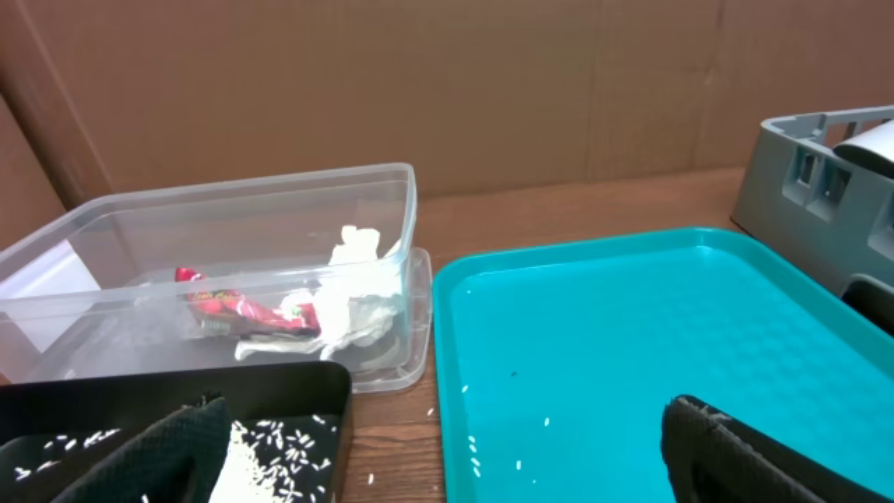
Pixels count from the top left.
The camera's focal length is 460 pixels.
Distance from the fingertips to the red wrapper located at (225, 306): 10.1 inches.
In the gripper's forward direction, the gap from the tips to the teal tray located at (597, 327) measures 8.9 inches.
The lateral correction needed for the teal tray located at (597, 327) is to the right.
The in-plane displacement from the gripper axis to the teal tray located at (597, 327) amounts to 4.6 inches to the right and 5.5 inches down.
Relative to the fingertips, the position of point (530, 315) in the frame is higher.
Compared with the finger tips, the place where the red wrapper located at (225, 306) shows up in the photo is higher.
